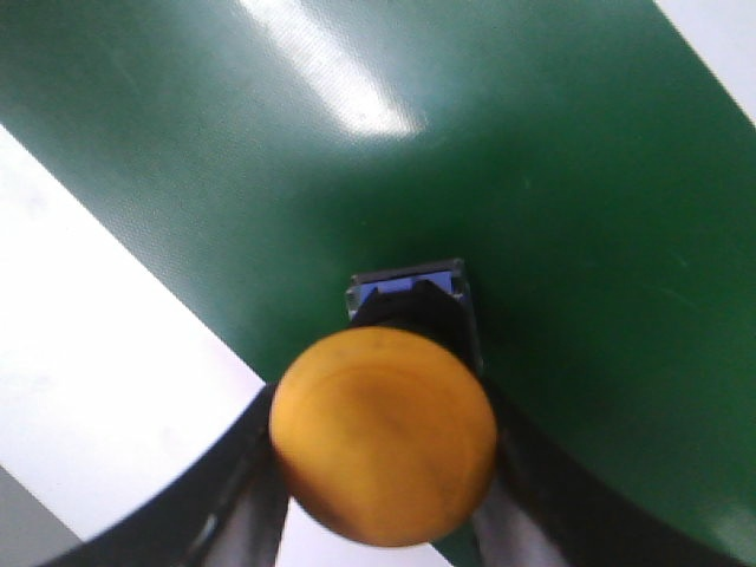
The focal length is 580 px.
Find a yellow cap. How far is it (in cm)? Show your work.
Location: (384, 425)
Opposite edges: (347, 329), (423, 541)
Size in the image = sqrt((423 - 347)^2 + (541 - 329)^2) = 225 px
Real size ≈ 3.4 cm
Depth = focal length * real size / size in the image = 580 * 3.4 / 225 = 8.8 cm
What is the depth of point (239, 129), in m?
0.163
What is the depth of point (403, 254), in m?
0.167
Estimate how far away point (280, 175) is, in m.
0.165
